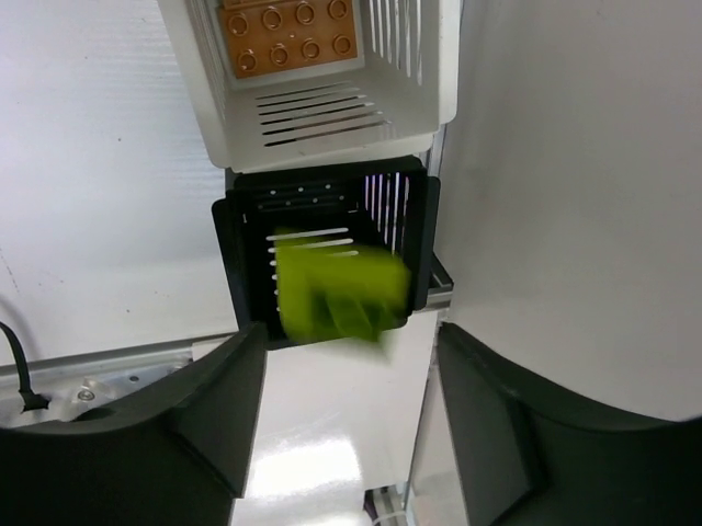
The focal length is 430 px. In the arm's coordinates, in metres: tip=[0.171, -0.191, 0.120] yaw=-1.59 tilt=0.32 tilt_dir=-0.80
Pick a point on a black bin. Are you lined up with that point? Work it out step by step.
Black bin: at (376, 203)
Going straight down, the gripper lands at: (298, 170)
Error right in the picture ≈ 0.038 m
Error up in the picture ≈ -0.006 m
Picture right, in the arm's axes = (cos(yaw), sin(yaw)) = (cos(-1.59), sin(-1.59)) = (-0.019, -1.000)
Picture up, in the arm's axes = (-sin(yaw), cos(yaw)) = (1.000, -0.019)
Move = error right × picture right + error up × picture up = 0.038 × (-0.019, -1.000) + (-0.006) × (1.000, -0.019) = (-0.007, -0.038) m
Target = tip + move = (0.171, -0.191) + (-0.007, -0.038) = (0.164, -0.229) m
Distance to move = √((-0.007)² + (-0.038)²) = 0.039 m
Lined up (within 0.02 m)? 0.039 ≥ 0.02, so no
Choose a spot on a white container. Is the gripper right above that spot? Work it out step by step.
White container: at (378, 104)
Going straight down, the gripper lands at: (298, 170)
Error right in the picture ≈ 0.031 m
Error up in the picture ≈ 0.054 m
Picture right, in the arm's axes = (cos(yaw), sin(yaw)) = (cos(-1.59), sin(-1.59)) = (-0.019, -1.000)
Picture up, in the arm's axes = (-sin(yaw), cos(yaw)) = (1.000, -0.019)
Move = error right × picture right + error up × picture up = 0.031 × (-0.019, -1.000) + 0.054 × (1.000, -0.019) = (0.053, -0.032) m
Target = tip + move = (0.171, -0.191) + (0.053, -0.032) = (0.224, -0.223) m
Distance to move = √(0.053² + (-0.032)²) = 0.062 m
Lined up (within 0.02 m)? 0.062 ≥ 0.02, so no
